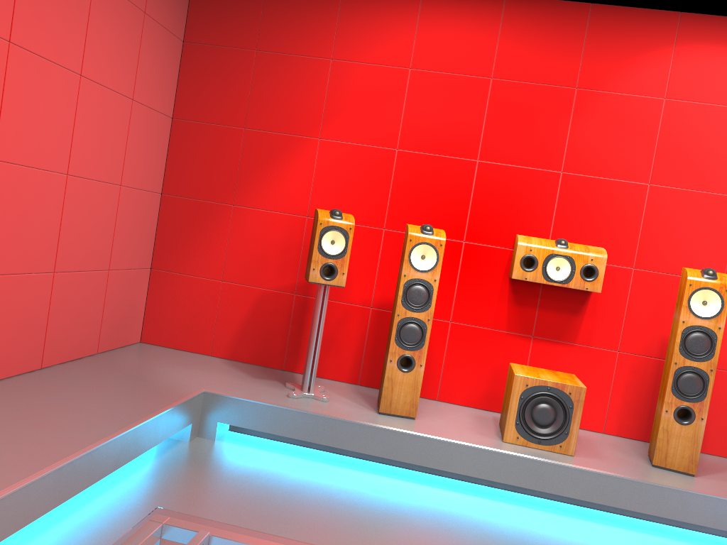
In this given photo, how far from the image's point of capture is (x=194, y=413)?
3.23 meters

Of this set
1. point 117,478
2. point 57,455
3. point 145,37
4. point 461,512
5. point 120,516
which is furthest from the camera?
point 145,37

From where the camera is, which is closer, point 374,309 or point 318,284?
point 318,284

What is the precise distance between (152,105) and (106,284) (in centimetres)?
113

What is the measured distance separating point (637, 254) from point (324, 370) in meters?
2.02

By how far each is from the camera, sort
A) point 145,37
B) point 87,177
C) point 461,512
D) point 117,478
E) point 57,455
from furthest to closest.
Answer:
point 145,37, point 87,177, point 461,512, point 117,478, point 57,455

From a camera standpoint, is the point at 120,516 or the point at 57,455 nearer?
the point at 57,455

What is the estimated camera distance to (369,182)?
3935 millimetres

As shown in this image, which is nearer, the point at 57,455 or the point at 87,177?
the point at 57,455

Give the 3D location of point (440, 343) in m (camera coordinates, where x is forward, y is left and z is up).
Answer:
(3.89, -0.48, -0.44)

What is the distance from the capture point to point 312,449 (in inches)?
134

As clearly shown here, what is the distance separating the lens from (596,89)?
371 centimetres

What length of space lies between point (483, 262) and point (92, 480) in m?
2.44

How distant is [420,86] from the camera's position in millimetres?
3871

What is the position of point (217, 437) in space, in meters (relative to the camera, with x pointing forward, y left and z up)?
(3.33, 0.77, -0.87)

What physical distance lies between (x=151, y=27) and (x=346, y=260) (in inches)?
71.5

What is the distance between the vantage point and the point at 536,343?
3.80 meters

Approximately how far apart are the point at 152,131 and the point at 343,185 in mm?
1228

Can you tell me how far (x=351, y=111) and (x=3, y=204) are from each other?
2.04 m

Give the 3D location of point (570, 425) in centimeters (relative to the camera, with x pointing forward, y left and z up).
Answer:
(319, -105, -77)

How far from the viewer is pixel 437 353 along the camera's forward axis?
390 centimetres

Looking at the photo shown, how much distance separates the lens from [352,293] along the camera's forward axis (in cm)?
397

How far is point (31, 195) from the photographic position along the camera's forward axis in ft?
9.64
